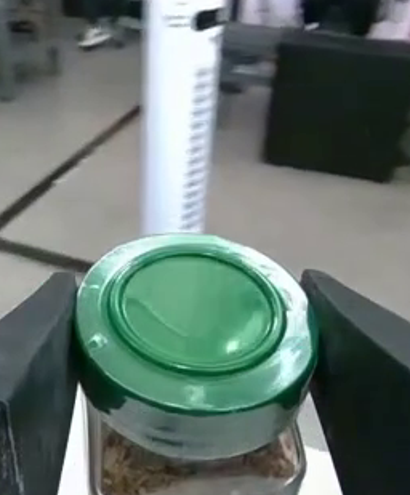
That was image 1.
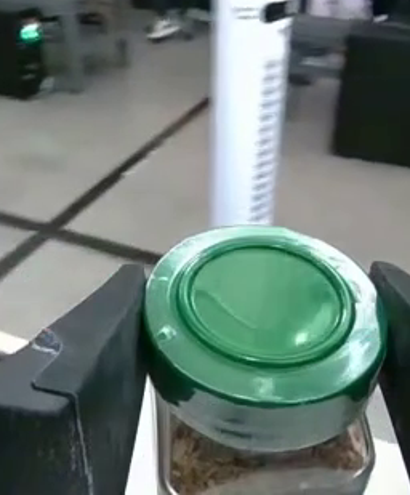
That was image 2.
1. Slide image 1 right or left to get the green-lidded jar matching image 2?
right
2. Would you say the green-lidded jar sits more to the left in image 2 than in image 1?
no
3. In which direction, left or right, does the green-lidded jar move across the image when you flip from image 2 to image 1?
left
